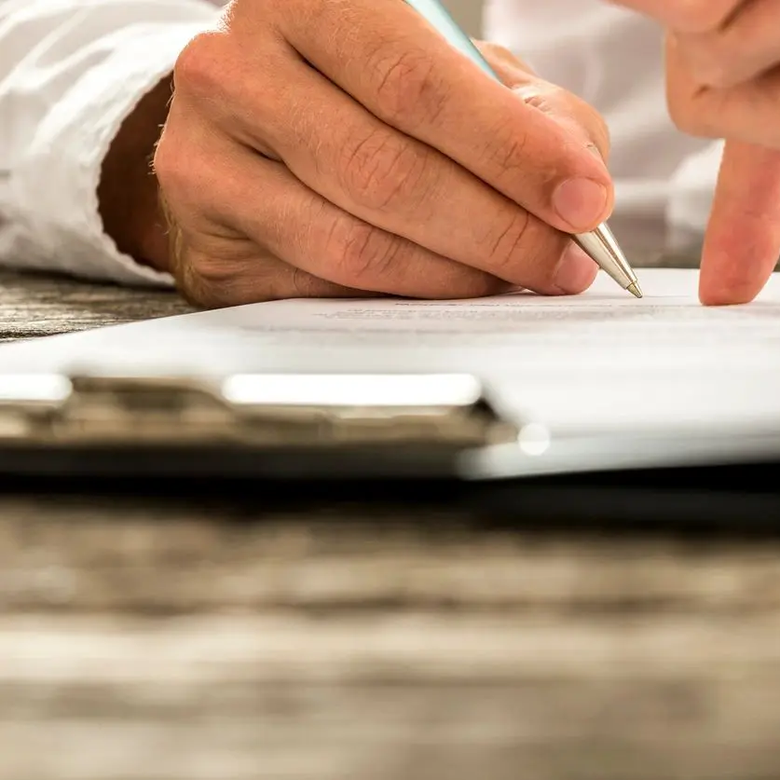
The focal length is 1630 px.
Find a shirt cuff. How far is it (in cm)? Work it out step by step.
Position in the image: (82, 160)
Edges: (49, 270), (138, 24)
Size in pixels = √((138 - 49)² + (270 - 24)²) = 262 px
True size ≈ 8.5 cm
Depth = focal length × true size / size in pixels = 1630 × 8.5 / 262 = 52.9 cm
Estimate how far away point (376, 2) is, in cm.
42.1
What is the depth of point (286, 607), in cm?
24.0
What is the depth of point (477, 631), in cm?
23.5
